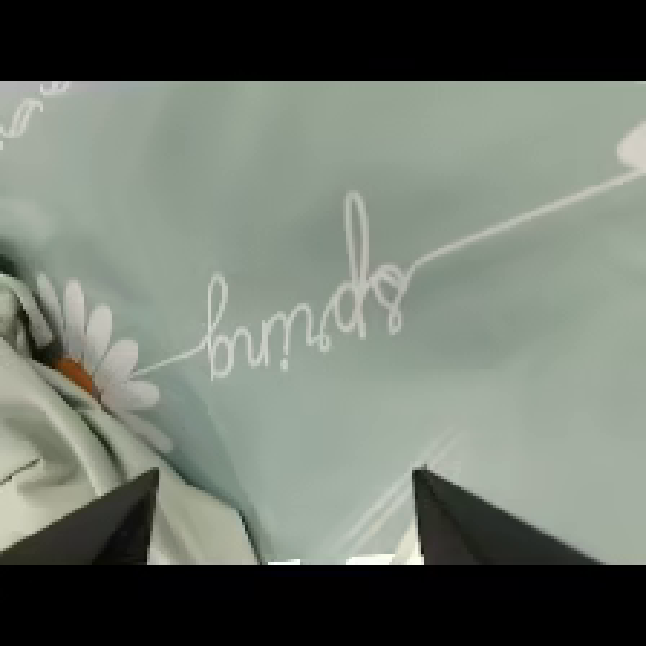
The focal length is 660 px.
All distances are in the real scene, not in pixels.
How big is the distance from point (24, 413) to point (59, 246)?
79mm

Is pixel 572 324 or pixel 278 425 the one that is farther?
pixel 278 425

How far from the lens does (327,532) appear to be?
0.271 metres

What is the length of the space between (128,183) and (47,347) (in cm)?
11.2

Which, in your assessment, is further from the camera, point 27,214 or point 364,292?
point 27,214

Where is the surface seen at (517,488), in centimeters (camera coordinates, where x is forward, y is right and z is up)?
(21.3, 7.6, -4.2)

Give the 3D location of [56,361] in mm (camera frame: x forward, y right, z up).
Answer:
(341, -116, -2)

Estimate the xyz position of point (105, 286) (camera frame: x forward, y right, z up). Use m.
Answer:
(0.299, -0.079, 0.033)

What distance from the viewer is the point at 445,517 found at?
6.64 inches

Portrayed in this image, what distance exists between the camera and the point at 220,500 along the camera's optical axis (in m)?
0.305

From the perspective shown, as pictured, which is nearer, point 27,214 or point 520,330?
point 520,330

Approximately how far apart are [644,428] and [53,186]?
25.0cm

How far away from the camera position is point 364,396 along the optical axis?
0.236 metres

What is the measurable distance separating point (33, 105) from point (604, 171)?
0.230 m

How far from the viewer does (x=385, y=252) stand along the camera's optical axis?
0.694ft

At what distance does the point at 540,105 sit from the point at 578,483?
0.110 meters

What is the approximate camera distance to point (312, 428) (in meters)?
0.255

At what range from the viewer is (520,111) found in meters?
0.174

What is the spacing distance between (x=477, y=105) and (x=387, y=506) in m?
0.142

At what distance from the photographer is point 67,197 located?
29.3cm

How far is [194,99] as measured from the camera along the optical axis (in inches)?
9.27
